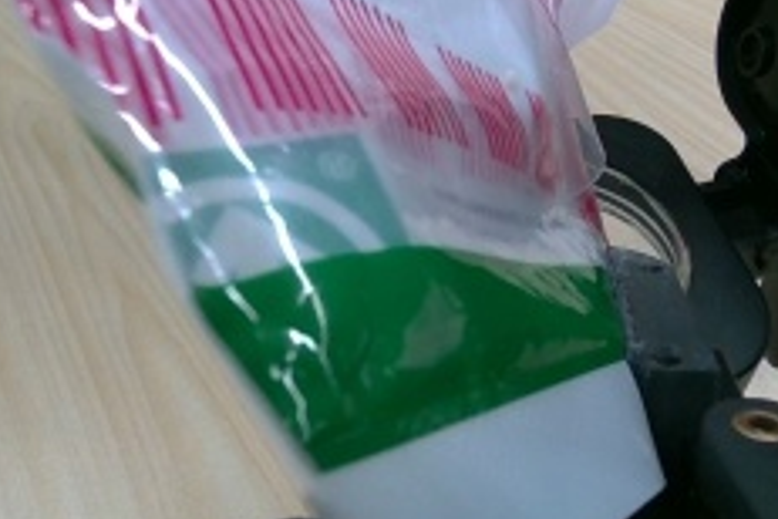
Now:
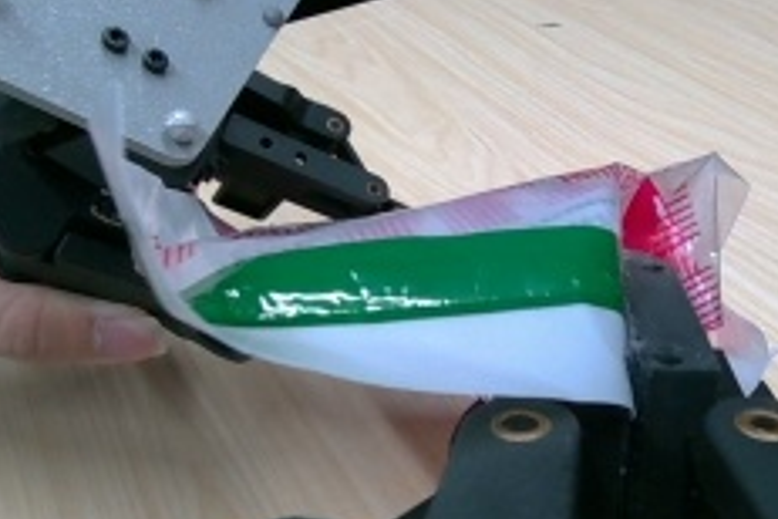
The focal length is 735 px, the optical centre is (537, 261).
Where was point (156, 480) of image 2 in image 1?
[76, 286]
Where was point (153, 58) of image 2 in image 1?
out of view
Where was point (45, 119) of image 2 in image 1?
out of view
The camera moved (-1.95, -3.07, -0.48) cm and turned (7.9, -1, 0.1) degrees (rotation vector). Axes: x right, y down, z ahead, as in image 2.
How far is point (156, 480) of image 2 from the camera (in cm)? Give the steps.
Match in image 1: (76, 286)
Lens distortion: small
Without the rotation = (76, 286) rotated by (-7.9, 1, -0.1) degrees = (87, 389)
Parallax in y = 389 - 480 = -91 px
Pixels from centre = 389 - 261 = 128 px
Depth = (focal length · move down - pixels from centre · move ahead) / parallax = (735 · (-3.07) - 128 · (-0.48)) / (-91) = (-2256.45 - (-61.44)) / (-91) = -2195.01 / (-91) = 24.1 cm
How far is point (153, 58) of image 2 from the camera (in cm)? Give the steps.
Match in image 1: out of view, so can't triangulate
Estimated depth ≈ 13.1 cm
